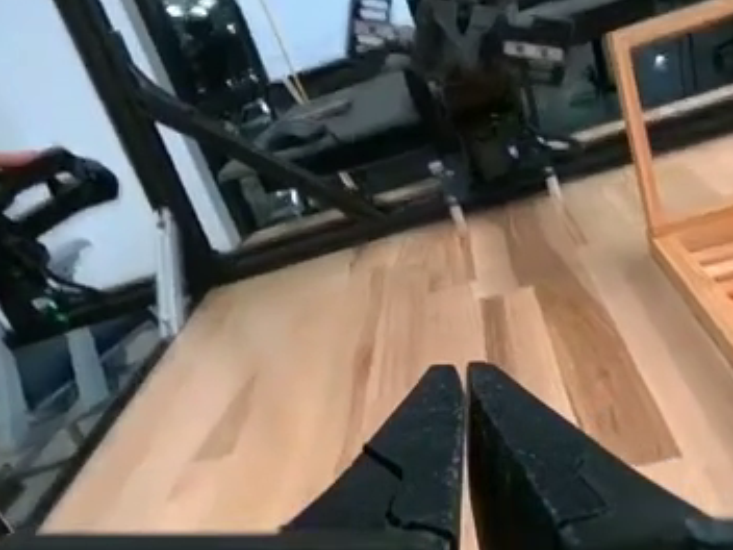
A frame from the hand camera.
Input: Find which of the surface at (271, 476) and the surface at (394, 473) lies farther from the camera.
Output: The more distant is the surface at (271, 476).
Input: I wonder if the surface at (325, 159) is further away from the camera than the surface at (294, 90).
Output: no
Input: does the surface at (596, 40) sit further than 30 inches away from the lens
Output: yes
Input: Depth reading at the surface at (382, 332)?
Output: About 21.8 inches from the camera.
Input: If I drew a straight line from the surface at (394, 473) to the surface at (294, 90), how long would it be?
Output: ~138.2 inches
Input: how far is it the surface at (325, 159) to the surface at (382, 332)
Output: 23.7 inches or so.
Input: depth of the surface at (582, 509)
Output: I'd say 2.4 inches.
